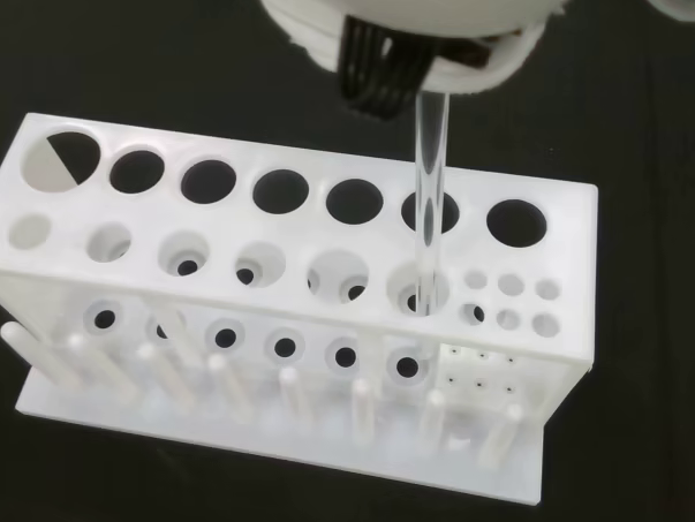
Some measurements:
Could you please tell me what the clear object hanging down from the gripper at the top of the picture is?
A clear tube or rod
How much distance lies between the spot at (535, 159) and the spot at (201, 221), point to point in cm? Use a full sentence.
The estimated distance from the spot at (201, 221) to the spot at (535, 159) is 19.9 centimetres.
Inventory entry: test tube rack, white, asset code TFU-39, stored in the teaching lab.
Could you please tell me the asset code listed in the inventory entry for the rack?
The asset code listed is TFU-39.
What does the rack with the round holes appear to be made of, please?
It appears to be made of white plastic.
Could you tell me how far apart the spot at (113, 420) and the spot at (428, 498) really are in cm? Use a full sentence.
The estimated distance from the spot at (428, 498) to the spot at (113, 420) is 14.2 centimetres.
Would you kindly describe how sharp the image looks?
Somewhat soft and slightly blurry
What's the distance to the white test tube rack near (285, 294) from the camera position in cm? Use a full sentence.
The range from the camera to the white test tube rack near (285, 294) is 24.8 centimetres.
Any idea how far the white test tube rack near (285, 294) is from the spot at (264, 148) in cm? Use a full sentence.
In the real scene, the white test tube rack near (285, 294) and the spot at (264, 148) are separated by 6.5 centimetres, point to point.
